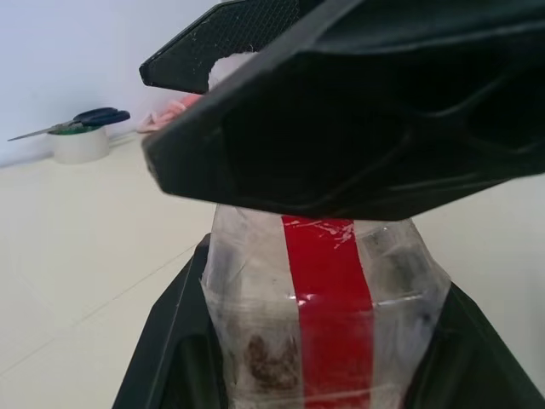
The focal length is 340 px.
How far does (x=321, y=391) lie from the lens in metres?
0.061

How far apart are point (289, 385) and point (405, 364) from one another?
21 millimetres

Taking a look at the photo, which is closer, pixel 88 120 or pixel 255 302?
pixel 255 302

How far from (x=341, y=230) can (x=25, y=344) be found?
9.97 inches

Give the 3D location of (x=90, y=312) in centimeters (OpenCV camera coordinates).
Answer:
(-13.5, 7.7, 24.6)

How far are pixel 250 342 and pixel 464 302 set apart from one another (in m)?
0.040

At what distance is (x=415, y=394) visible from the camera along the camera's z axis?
6.1cm

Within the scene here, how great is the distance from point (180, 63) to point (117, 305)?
215mm

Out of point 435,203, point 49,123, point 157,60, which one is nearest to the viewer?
point 435,203

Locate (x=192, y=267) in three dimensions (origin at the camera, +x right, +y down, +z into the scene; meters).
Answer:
(-0.017, 0.013, 0.071)

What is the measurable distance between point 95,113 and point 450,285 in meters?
0.649

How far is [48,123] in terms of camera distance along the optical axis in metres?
0.554

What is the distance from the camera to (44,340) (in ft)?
0.738

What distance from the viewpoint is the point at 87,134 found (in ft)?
1.731

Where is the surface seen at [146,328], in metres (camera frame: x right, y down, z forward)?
(-0.023, 0.022, 0.061)

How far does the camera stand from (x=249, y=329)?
59mm

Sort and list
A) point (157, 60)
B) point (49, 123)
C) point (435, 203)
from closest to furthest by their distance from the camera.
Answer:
point (435, 203) < point (157, 60) < point (49, 123)

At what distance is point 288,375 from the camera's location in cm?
6.0

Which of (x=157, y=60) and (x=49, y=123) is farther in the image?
(x=49, y=123)

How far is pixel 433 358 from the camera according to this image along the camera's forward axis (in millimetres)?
60

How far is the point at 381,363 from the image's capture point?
6.0 cm

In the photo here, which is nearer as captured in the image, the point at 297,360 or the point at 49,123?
the point at 297,360
